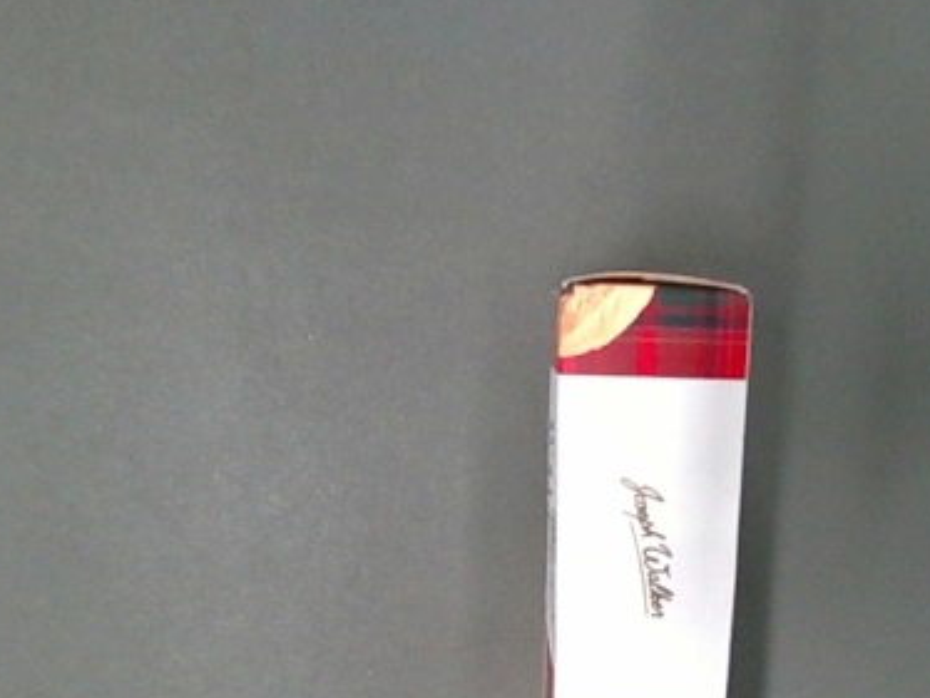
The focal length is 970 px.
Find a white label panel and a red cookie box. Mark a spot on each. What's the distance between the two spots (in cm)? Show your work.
White label panel: pixel (640, 542), depth ≈ 20.4 cm
Red cookie box: pixel (645, 684), depth ≈ 20.9 cm
Gap across the image ≈ 3.1 cm
Depth gap = 20.9 - 20.4 = 0.5 cm
Distance = √(gap across the image² + depth gap²) = √(3.1² + 0.5²) = 3.1 cm
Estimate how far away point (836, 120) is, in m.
0.269
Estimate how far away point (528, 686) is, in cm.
29.5
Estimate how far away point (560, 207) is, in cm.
27.0
